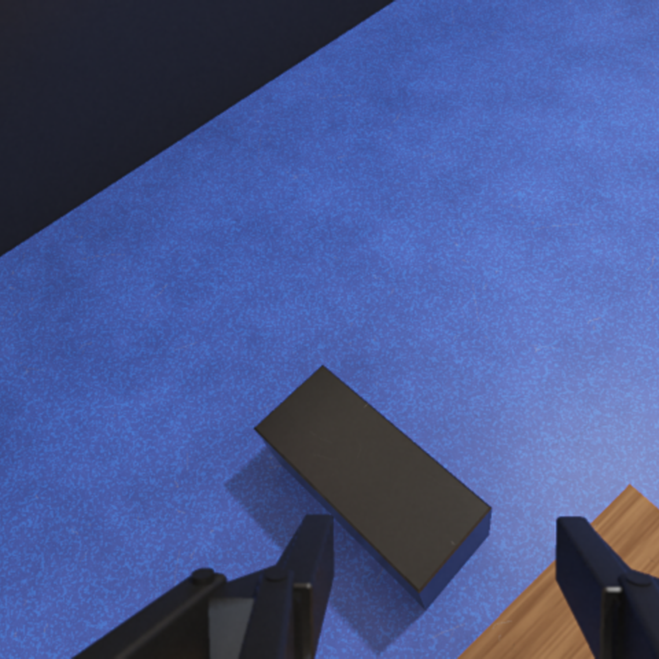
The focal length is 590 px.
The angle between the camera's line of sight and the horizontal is 55 deg.
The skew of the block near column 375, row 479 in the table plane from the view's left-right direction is 47 deg.
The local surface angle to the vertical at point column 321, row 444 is 90 deg.
